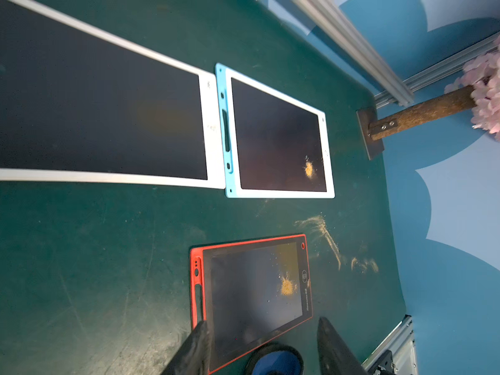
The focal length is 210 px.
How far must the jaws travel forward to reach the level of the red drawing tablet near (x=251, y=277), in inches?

6.2 in

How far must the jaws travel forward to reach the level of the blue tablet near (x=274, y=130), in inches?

12.2 in

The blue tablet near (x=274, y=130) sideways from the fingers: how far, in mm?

19 mm to the right

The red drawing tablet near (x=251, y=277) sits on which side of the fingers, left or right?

Left

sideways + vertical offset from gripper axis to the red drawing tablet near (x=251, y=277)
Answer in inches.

0.7 in to the left and 5.6 in down

